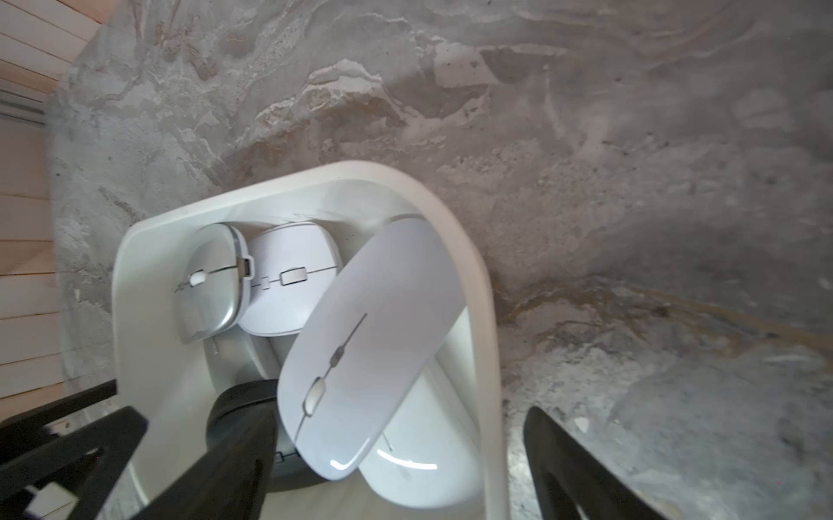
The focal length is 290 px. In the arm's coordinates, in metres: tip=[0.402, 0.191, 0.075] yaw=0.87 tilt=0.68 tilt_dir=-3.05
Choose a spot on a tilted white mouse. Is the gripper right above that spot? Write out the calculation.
Tilted white mouse: at (374, 342)
Going straight down, the gripper lands at: (461, 362)
Offset right in the image ≈ -0.020 m
Offset up in the image ≈ 0.019 m
Image right, in the arm's axes = (cos(yaw), sin(yaw)) = (cos(0.87), sin(0.87)) = (0.645, 0.764)
Image up, in the arm's axes = (-sin(yaw), cos(yaw)) = (-0.764, 0.645)
Move = offset right × image right + offset up × image up = -0.020 × (0.645, 0.764) + 0.019 × (-0.764, 0.645) = (-0.027, -0.003) m
Goal = tip + move = (0.402, 0.191) + (-0.027, -0.003) = (0.375, 0.188) m
Distance to move = √((-0.027)² + (-0.003)²) = 0.027 m
Lined up (within 0.02 m)? 0.027 ≥ 0.02, so no
